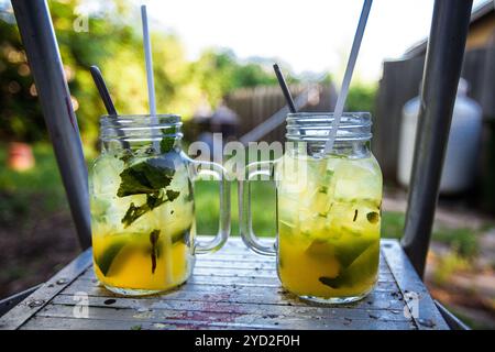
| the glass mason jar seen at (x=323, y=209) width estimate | 10.1 centimeters |
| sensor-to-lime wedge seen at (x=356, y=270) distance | 42.1 centimeters |
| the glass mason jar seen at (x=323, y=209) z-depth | 41.9 centimeters |
